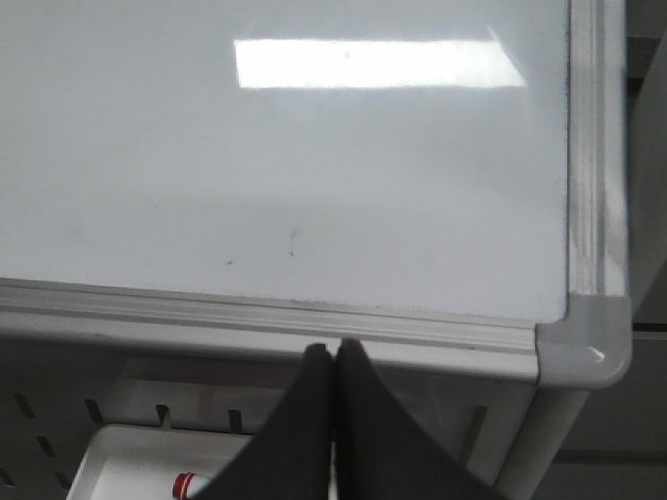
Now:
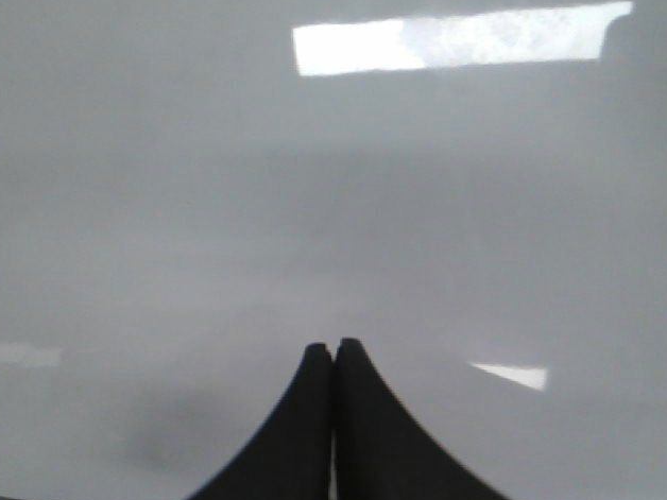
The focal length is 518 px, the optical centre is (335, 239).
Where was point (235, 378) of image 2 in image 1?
[160, 171]
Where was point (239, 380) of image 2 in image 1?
[163, 172]
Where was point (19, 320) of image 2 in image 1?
out of view
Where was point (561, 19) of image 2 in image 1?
out of view
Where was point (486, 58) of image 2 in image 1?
out of view
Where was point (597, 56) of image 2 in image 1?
out of view
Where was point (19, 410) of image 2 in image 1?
out of view
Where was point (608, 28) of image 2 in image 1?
out of view
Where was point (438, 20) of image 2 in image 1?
out of view
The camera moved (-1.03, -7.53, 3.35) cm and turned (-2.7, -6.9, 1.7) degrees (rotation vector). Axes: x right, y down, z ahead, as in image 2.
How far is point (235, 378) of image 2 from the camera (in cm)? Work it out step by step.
In image 1: (160, 171)
Lens distortion: small
Without the rotation = (160, 171) rotated by (2.7, 6.9, -1.7) degrees = (224, 153)
Disparity in y = 153 - 378 = -225 px
Pixels from centre = 153 - 239 = -86 px
Depth = (focal length * move down - pixels from centre * move ahead) / disparity = (518 * (-7.53) - (-86) * 3.35) / (-225) = (-3900.54 - (-288.1)) / (-225) = -3612.44 / (-225) = 16.1 cm
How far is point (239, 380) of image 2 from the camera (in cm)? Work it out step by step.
In image 1: (163, 172)
Lens distortion: small
Without the rotation = (163, 172) rotated by (2.7, 6.9, -1.7) degrees = (227, 154)
Disparity in y = 154 - 380 = -226 px
Pixels from centre = 154 - 239 = -85 px
Depth = (focal length * move down - pixels from centre * move ahead) / disparity = (518 * (-7.53) - (-85) * 3.35) / (-226) = (-3900.54 - (-284.75)) / (-226) = -3615.79 / (-226) = 16.0 cm
